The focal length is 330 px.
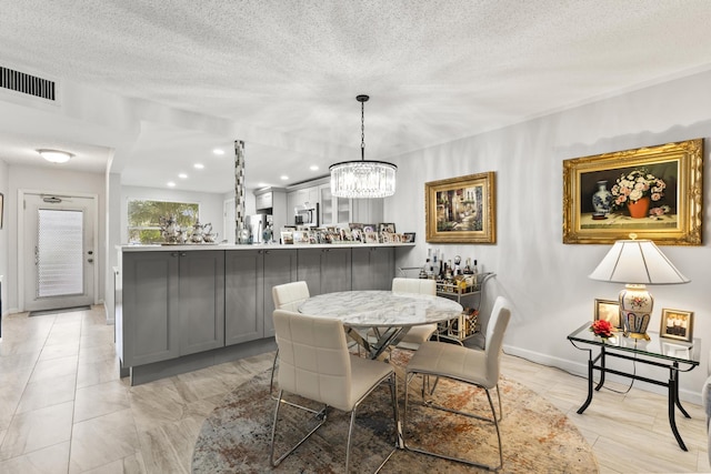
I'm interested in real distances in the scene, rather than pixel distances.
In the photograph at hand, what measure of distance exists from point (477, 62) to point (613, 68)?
103cm

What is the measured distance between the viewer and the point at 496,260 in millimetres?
3564

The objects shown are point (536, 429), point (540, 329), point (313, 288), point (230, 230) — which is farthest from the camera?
point (230, 230)

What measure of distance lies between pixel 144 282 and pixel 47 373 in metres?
1.26

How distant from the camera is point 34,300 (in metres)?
5.26

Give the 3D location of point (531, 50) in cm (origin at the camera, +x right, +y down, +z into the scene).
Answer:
(114, -121, 214)

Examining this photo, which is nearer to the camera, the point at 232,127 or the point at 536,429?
the point at 536,429

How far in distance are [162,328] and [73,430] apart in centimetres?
87

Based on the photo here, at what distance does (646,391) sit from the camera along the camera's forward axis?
8.56ft

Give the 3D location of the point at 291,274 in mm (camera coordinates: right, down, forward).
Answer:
(-695, 411, 3590)

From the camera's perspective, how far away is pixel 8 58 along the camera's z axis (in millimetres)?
2258

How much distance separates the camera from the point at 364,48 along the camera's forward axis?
2.12m

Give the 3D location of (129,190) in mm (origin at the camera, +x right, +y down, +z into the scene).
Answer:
(-4575, -944, 6680)

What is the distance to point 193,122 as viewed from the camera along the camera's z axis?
322 cm

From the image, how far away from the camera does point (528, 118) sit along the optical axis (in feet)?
10.7

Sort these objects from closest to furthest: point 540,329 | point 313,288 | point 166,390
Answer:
point 166,390 → point 540,329 → point 313,288

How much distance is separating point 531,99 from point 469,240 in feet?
5.07

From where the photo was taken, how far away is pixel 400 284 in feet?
10.2

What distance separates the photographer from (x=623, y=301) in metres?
2.36

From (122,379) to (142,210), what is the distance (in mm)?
5060

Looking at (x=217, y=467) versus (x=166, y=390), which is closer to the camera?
(x=217, y=467)

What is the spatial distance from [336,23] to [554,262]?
2754mm

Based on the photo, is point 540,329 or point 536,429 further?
point 540,329
